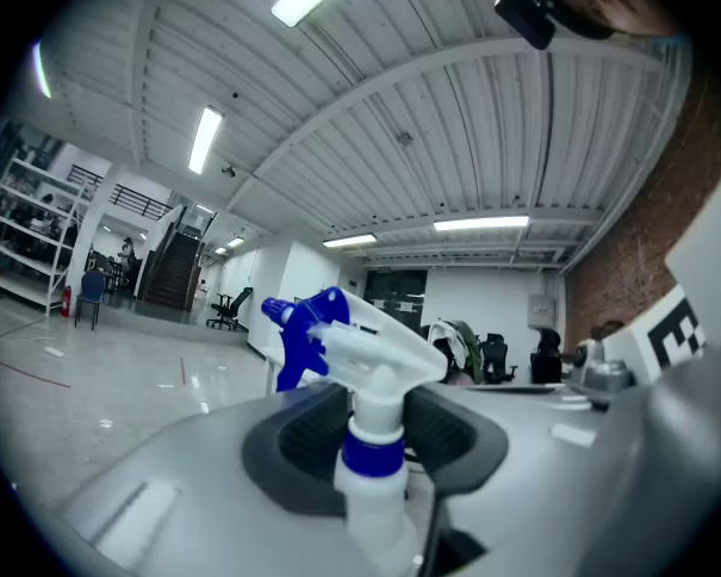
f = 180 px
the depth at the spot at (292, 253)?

about 3.09 m

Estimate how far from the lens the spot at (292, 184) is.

about 2.22 m

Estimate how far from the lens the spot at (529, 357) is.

about 2.33 m

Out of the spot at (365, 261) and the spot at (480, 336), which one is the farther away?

the spot at (365, 261)

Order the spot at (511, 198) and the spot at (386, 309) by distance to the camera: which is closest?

the spot at (511, 198)

